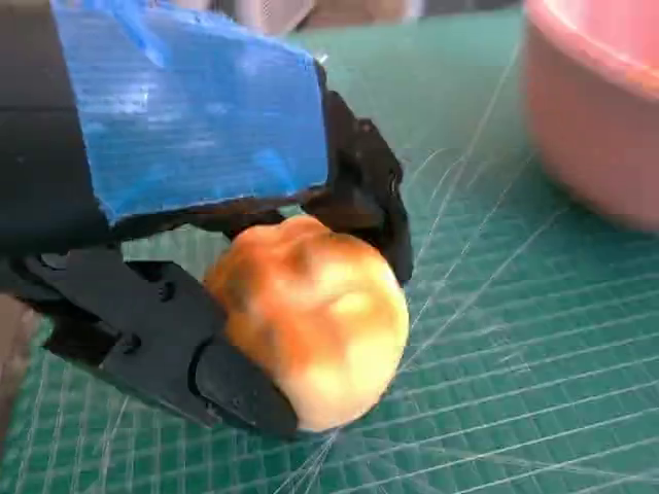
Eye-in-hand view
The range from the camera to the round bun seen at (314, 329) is 10.4 centimetres.
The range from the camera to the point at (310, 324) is 10.5 centimetres.
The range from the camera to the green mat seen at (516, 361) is 17.4 centimetres.
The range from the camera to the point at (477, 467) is 14.9 centimetres.
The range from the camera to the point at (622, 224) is 21.6 centimetres.
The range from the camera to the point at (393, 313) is 11.3 centimetres.
